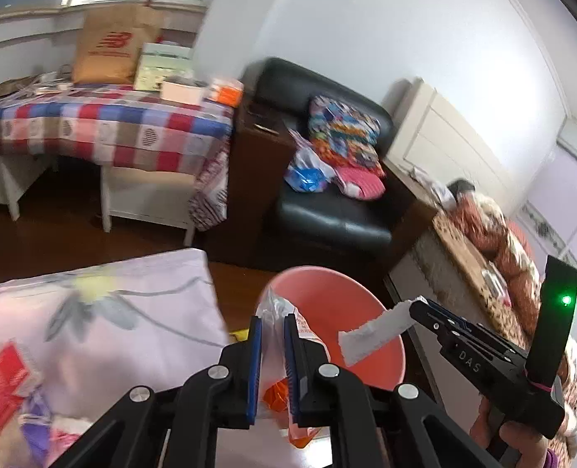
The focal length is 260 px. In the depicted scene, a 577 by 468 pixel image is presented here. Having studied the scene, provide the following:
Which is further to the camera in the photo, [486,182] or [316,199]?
[486,182]

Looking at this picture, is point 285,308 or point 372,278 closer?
point 285,308

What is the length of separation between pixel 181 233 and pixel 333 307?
81.8 cm

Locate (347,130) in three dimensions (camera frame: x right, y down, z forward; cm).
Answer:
(28.0, -49.8, 112.8)

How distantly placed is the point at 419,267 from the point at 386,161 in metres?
0.593

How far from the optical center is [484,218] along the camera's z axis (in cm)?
116.9

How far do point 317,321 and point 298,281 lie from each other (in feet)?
0.376

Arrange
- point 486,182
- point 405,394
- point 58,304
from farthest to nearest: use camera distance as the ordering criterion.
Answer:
point 486,182 → point 58,304 → point 405,394

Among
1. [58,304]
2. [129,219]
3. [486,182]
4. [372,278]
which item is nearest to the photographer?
[58,304]

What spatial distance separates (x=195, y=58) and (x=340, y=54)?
777 mm

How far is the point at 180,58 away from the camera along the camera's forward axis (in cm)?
78.3

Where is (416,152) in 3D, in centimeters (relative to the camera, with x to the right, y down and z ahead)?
(83.7, -55.2, 147.3)

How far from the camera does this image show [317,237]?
940mm

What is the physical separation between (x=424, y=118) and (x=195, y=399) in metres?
1.750

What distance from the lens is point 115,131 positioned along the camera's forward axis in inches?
23.59

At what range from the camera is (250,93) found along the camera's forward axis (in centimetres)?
115.5

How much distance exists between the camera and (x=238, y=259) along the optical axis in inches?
39.67

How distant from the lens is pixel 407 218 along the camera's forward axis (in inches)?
40.07

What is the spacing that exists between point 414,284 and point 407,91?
1203 mm

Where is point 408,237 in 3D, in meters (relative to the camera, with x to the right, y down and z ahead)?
(0.557, 0.006, 1.093)

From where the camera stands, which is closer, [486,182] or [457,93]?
[457,93]

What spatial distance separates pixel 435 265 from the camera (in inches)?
40.02

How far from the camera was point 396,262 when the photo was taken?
119.7cm
